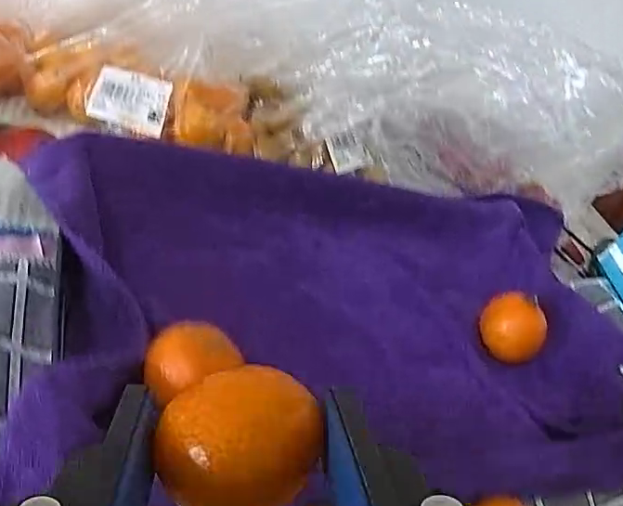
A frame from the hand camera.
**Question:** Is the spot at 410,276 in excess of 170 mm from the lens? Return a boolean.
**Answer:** True

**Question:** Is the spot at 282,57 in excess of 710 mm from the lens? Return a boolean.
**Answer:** False

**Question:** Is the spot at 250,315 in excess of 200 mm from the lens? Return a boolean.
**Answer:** True

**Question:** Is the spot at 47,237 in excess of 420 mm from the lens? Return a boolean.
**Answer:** False

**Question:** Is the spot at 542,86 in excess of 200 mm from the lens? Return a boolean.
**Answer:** True

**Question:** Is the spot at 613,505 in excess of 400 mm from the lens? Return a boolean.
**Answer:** False

